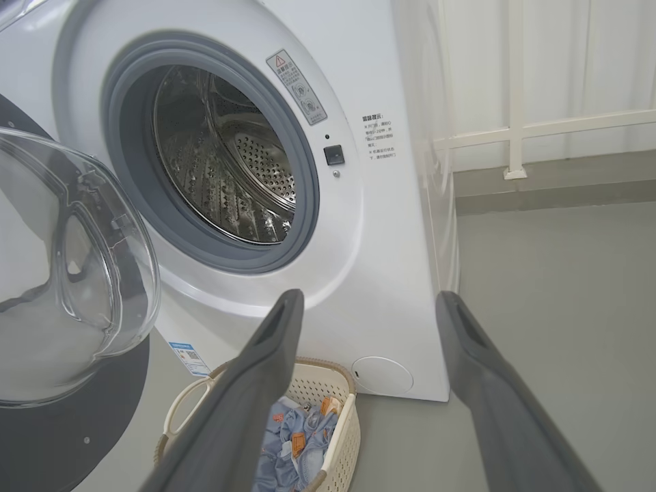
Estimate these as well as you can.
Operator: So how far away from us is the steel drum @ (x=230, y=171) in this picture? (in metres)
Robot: about 0.751 m
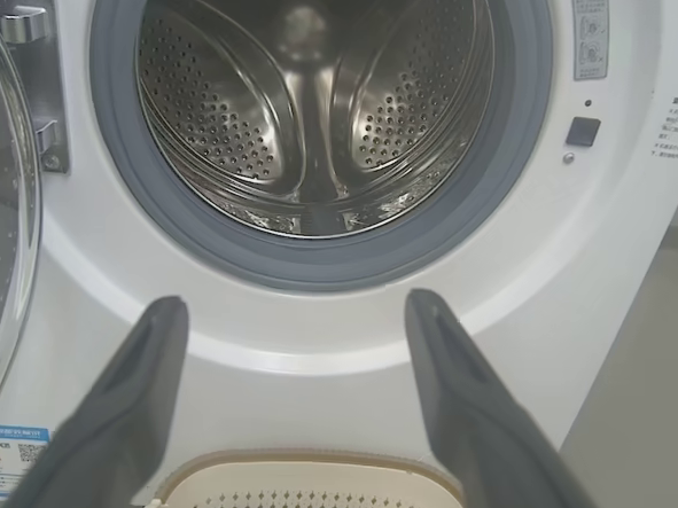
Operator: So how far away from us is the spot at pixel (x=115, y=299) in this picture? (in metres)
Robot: about 0.453 m
